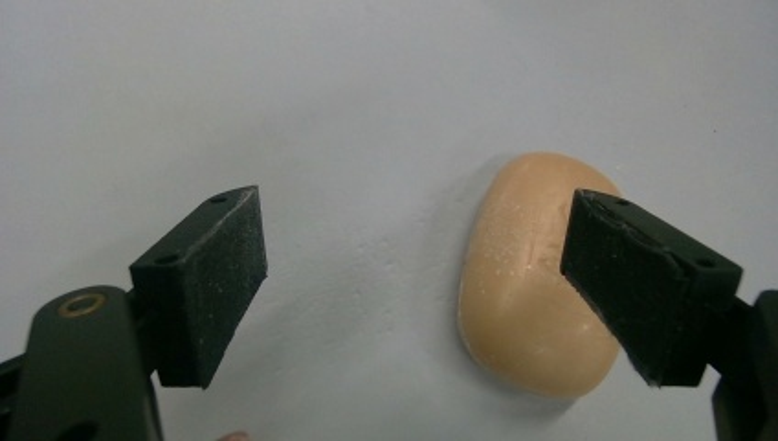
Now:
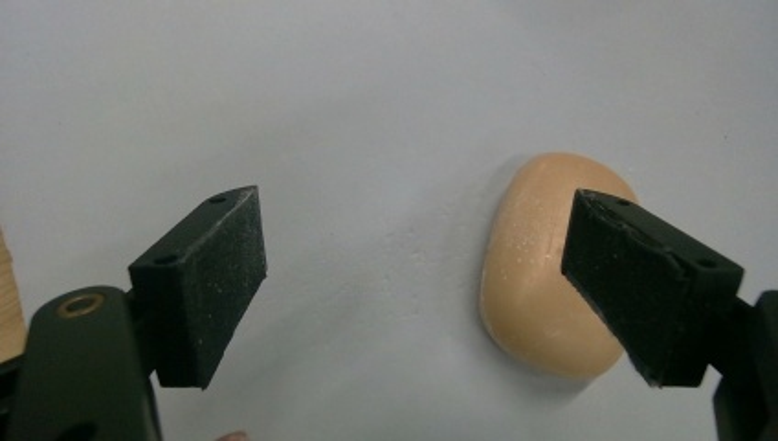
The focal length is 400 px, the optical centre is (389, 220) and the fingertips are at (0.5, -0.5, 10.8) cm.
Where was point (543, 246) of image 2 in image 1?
[523, 256]
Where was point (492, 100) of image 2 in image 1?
[473, 96]
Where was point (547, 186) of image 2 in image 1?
[529, 189]
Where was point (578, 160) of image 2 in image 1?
[562, 160]
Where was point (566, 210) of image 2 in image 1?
[553, 213]
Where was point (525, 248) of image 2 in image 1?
[504, 259]
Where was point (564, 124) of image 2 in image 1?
[547, 120]
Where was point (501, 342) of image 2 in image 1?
[481, 361]
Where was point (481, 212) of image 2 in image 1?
[460, 218]
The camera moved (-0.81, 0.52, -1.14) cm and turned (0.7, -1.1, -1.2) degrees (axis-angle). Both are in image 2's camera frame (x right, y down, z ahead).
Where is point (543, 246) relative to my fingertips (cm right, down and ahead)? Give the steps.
In image 1: (523, 256)
Lens distortion: small
Corrected for the turn = (523, 256) rotated by (-0.7, 1.1, 1.2) degrees = (531, 264)
Disparity in y = 264 - 246 = 18 px
Pixels from centre = 264 - 220 = 44 px
Depth = (focal length * move down - pixels from centre * move ahead) / disparity = (400 * 0.52 - 44 * (-1.14)) / 18 = (208 - (-50.16)) / 18 = 258.16 / 18 = 14.3 cm
Right of the camera = (x - centre x) * depth / focal length = (543 - 389) * 14.3 / 400 = 5.5 cm
Down from the camera = (y - centre y) * depth / focal length = (246 - 220) * 14.3 / 400 = 0.9 cm
From the fingertips = (right, down, depth) - fingertips = (5.5, 0.9, 14.3) - (0.5, -0.5, 10.8) = (5.0, 1.4, 3.5) cm
Would the fingertips close on that exact spot? no
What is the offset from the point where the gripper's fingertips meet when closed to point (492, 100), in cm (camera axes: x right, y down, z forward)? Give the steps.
In image 1: (473, 96)
Lens distortion: small
Corrected for the turn = (473, 96) rotated by (-0.7, 1.1, 1.2) degrees = (483, 103)
Disparity in x = 483 - 492 = -9 px, too small to triangulate
Depth by eye: about 20.5 cm
Right of the camera = (x - centre x) * depth / focal length = (492 - 389) * 20.5 / 400 = 5.3 cm
Down from the camera = (y - centre y) * depth / focal length = (100 - 220) * 20.5 / 400 = -6.2 cm
From the fingertips = (right, down, depth) - fingertips = (5.3, -6.2, 20.5) - (0.5, -0.5, 10.8) = (4.8, -5.7, 9.7) cm
Would the fingertips close on that exact spot? no
